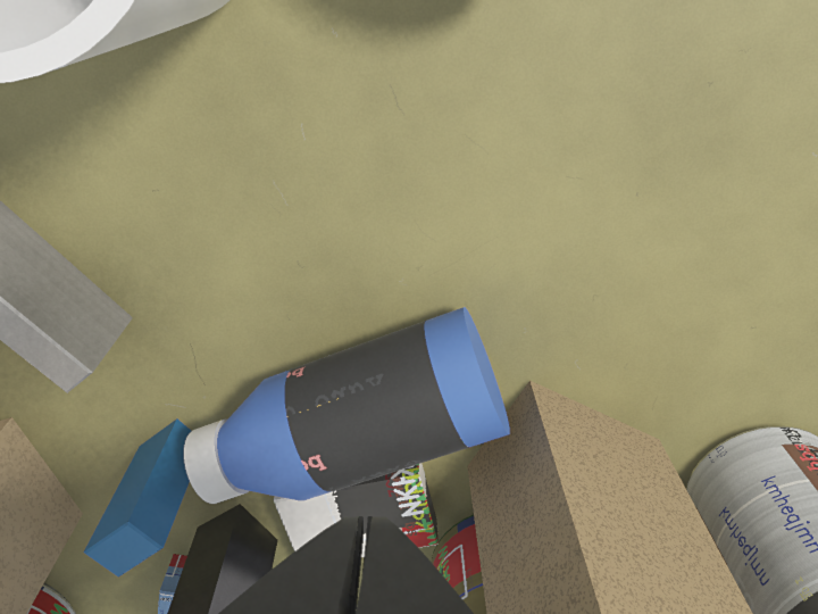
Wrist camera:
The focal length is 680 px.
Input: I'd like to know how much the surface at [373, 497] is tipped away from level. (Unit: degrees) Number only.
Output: 0
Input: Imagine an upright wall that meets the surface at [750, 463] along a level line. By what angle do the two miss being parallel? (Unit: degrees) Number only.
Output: 0
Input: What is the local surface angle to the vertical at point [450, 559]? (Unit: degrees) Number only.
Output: 0
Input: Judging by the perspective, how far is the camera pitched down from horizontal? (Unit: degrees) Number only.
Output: 62
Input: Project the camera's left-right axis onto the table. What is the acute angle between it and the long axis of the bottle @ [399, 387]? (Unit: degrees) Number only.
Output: 22
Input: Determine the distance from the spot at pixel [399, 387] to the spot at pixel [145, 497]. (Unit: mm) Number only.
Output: 103
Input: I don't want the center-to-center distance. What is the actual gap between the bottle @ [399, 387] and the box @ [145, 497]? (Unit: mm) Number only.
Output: 10
